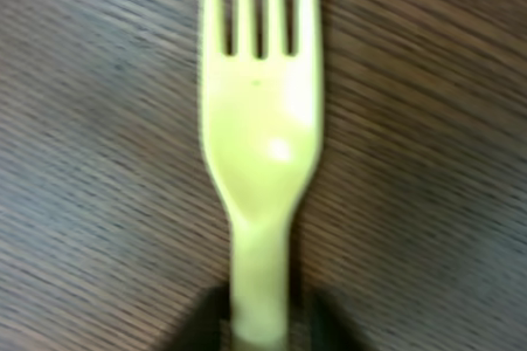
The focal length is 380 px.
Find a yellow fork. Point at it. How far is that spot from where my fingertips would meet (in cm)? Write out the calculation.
Where the fingertips would meet: pixel (265, 305), depth ~ 9.5 cm
Yellow fork: pixel (258, 123), depth ~ 8.2 cm
Forward = object depth - fingertip depth = 8.2 - 9.5 = -1.3 cm
Right of the fingertips ~ -0.1 cm
Down from the fingertips ~ -4.4 cm
Distance = sqrt(forward**2 + right**2 + down**2) = sqrt((-1.3)**2 + (-0.1)**2 + (-4.4)**2) = 4.6 cm
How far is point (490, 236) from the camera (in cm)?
9.3
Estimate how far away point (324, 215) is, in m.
0.094
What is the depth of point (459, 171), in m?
0.089
